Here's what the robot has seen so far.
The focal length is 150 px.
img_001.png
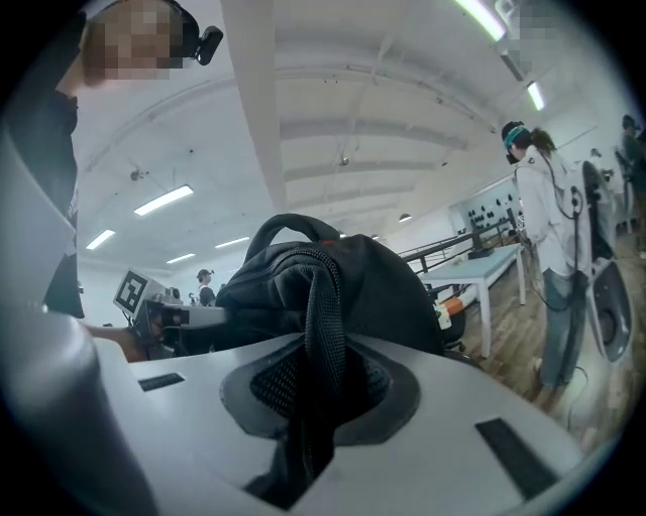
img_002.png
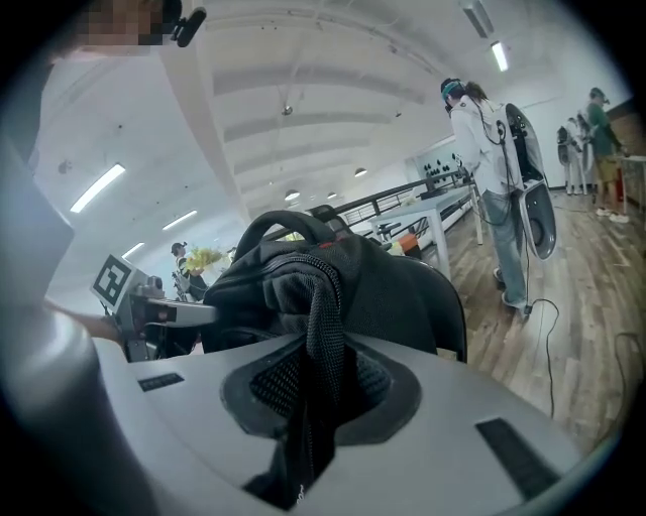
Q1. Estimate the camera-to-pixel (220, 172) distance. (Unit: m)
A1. 1.72 m.

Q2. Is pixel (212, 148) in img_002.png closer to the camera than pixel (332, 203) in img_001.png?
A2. Yep.

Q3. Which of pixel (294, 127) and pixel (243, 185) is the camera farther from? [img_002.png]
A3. Pixel (243, 185).

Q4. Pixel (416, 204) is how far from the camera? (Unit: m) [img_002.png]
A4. 1.36 m.

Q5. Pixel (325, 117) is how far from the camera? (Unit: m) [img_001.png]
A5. 2.17 m.

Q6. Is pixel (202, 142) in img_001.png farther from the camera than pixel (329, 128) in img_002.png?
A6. Nope.

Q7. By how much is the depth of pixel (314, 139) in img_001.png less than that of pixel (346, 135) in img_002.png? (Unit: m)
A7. 1.96 m.

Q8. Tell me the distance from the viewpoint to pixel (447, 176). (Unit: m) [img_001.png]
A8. 4.44 m.

